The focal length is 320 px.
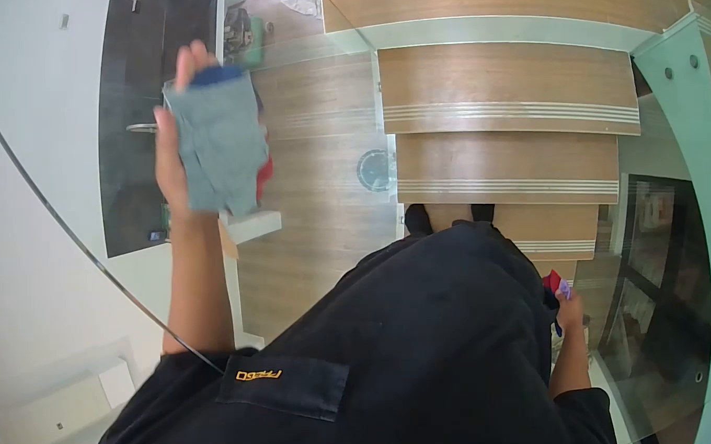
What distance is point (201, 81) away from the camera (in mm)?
258

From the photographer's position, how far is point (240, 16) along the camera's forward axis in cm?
213.4

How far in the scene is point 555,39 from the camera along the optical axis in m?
0.72

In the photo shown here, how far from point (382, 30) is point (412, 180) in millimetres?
547

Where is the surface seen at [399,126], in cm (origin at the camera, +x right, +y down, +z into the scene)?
(14.3, -28.9, 95.9)

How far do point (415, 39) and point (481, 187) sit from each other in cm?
53.8

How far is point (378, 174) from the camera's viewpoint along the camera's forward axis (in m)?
2.23

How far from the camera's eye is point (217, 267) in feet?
1.10

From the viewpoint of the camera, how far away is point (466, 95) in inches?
33.94

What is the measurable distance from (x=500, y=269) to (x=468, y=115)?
1.990 feet

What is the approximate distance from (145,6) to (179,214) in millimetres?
2583

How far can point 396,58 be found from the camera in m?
0.90

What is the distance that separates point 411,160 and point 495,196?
33.9 centimetres

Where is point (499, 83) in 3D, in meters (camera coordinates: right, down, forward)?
(0.448, -0.389, 0.825)

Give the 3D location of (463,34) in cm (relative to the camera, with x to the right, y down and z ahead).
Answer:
(35.2, -54.0, 80.9)

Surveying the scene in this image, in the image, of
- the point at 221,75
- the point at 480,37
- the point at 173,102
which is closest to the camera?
the point at 173,102

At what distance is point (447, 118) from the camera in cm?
89.6

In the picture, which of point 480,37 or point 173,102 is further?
point 480,37

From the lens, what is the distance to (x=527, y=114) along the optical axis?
31.97 inches

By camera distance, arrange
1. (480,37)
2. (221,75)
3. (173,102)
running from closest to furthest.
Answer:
(173,102), (221,75), (480,37)

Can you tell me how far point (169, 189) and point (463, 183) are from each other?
3.325ft

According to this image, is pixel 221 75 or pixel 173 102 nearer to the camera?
pixel 173 102

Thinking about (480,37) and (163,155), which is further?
(480,37)
